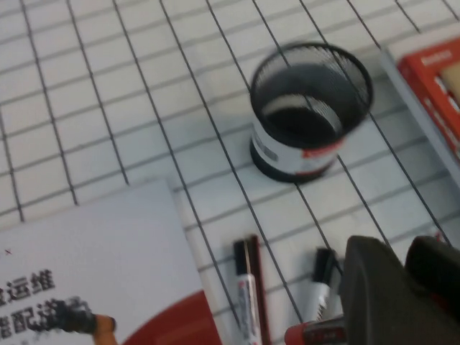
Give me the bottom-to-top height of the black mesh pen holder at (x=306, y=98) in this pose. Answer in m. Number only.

0.097

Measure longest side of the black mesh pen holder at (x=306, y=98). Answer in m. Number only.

0.116

